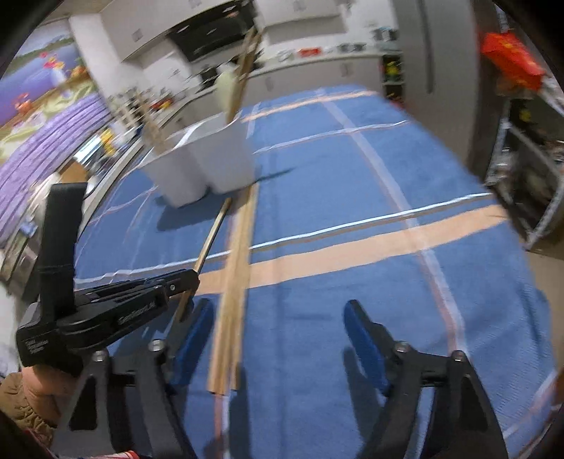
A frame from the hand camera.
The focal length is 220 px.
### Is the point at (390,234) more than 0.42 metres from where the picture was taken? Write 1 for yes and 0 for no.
0

